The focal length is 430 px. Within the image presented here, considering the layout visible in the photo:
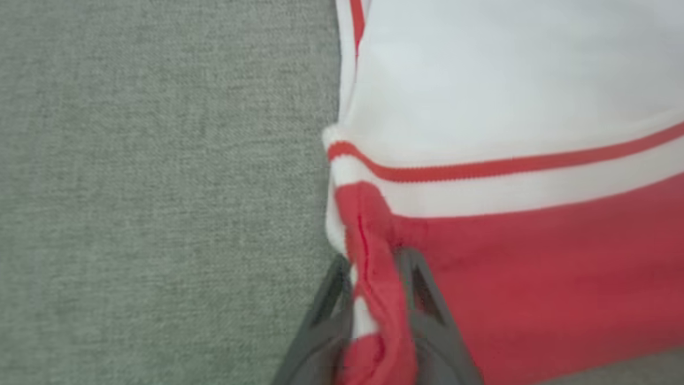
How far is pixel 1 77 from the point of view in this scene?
0.14 meters

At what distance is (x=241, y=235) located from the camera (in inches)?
4.54

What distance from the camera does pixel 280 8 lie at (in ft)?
0.51

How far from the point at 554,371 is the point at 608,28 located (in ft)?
0.37

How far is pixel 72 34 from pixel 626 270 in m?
0.18

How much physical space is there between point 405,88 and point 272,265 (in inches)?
2.60

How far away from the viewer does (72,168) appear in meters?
0.12

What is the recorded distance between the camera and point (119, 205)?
120 mm

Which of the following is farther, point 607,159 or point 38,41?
point 38,41

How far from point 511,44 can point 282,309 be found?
10.9cm

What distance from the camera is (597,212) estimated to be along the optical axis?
0.11m

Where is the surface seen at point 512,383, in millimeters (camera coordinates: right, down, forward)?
(41, 46, 96)

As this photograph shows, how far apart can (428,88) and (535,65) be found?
0.118ft

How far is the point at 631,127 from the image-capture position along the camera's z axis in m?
0.12

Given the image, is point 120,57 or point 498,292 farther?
point 120,57

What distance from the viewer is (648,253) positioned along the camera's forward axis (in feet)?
0.35

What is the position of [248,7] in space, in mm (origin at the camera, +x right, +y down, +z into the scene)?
(-31, -62, 155)

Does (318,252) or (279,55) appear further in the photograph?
(279,55)

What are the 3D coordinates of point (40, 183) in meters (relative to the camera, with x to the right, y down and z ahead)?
(-0.083, -0.002, 0.123)

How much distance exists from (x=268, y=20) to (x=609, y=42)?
111 mm

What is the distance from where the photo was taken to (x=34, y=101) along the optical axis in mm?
137
